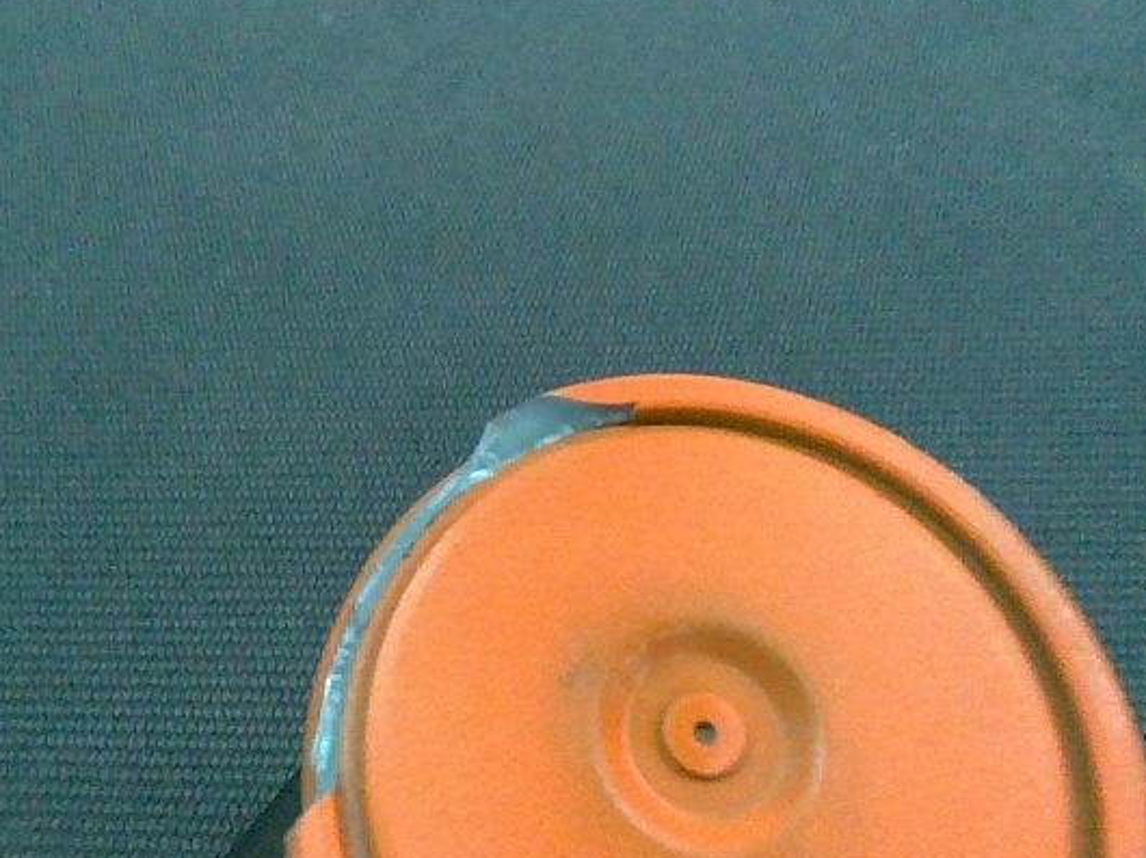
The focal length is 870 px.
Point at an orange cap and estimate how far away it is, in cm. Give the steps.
Position in the image: (725, 712)
Opposite edges: (318, 682), (1116, 682)
Size in the image = 1116 - 318 = 798 px
Actual size ≈ 5.7 cm
Depth = focal length * actual size / size in the image = 870 * 5.7 / 798 = 6.2 cm
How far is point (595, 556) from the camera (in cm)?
6.4
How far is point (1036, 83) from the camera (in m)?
0.213
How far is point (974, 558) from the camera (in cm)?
6.4
